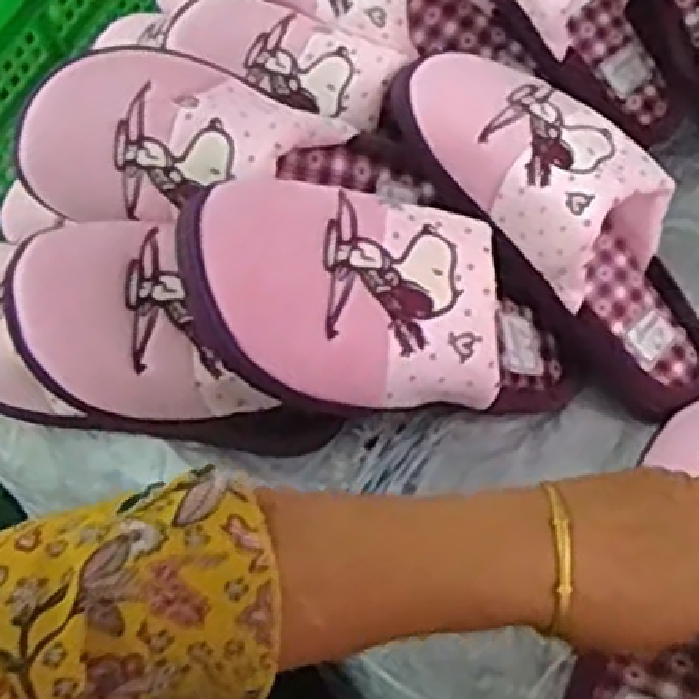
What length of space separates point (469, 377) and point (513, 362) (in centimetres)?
7.4

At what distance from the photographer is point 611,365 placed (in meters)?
0.565

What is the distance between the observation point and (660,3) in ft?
2.063

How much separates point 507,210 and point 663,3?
195 millimetres

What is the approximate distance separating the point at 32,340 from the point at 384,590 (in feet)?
0.701

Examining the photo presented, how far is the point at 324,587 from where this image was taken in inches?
15.42

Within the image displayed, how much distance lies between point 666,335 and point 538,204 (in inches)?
4.35

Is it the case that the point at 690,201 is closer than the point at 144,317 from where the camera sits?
No

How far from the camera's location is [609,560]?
0.412 metres

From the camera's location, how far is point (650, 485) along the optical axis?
1.434ft

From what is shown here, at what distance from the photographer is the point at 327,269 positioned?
18.39 inches

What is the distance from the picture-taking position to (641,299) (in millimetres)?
577

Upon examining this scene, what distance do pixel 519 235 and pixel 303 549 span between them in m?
0.240

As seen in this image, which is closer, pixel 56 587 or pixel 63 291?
pixel 56 587

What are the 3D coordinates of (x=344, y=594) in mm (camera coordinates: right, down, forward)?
(-1, 92, 393)

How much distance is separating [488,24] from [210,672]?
1.427 feet

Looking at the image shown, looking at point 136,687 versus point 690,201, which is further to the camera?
point 690,201

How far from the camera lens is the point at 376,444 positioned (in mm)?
570

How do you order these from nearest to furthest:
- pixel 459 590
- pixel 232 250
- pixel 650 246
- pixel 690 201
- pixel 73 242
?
pixel 459 590
pixel 232 250
pixel 73 242
pixel 650 246
pixel 690 201

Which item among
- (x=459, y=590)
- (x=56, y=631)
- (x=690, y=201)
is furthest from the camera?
(x=690, y=201)

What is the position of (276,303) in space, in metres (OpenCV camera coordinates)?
(-0.032, -0.020, 0.457)

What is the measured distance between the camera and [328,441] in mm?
576

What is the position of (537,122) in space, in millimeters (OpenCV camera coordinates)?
(103, -124, 553)
